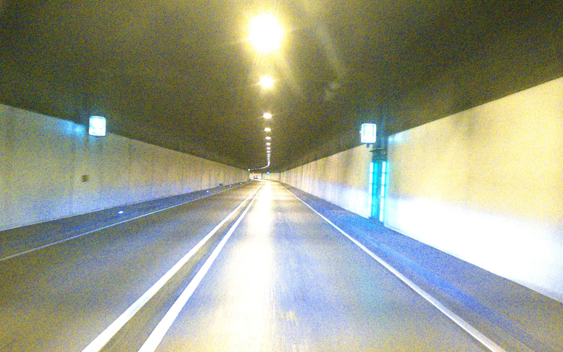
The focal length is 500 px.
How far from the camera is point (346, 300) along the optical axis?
6.51 metres

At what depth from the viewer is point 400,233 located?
43.8 feet

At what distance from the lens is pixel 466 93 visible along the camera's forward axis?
9.42 m

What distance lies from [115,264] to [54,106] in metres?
7.05

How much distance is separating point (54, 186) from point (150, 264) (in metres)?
6.81

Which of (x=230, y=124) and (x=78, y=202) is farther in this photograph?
(x=230, y=124)

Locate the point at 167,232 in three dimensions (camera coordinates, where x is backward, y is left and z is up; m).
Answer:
(-13.45, 3.06, -1.43)

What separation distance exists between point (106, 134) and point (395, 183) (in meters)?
9.37

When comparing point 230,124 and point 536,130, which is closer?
point 536,130

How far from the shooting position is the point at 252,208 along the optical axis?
24969 millimetres

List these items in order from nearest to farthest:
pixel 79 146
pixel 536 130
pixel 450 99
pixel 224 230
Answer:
pixel 536 130, pixel 450 99, pixel 224 230, pixel 79 146

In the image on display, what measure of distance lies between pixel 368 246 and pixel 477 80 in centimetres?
460

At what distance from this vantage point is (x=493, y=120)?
26.8 feet

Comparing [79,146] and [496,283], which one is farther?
[79,146]

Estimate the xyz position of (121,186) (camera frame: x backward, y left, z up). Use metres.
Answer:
(-20.40, 6.48, -0.42)

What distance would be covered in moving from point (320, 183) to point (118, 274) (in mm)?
27988

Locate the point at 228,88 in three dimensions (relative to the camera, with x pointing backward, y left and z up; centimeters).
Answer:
(-2105, 220, 350)

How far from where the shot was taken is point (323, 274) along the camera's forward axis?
27.0 feet

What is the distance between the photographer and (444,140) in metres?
10.4

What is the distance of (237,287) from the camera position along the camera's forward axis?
7.03m

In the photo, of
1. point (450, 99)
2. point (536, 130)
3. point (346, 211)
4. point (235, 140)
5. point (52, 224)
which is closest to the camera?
point (536, 130)

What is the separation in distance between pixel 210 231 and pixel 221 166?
4883 centimetres

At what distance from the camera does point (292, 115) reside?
2827 cm
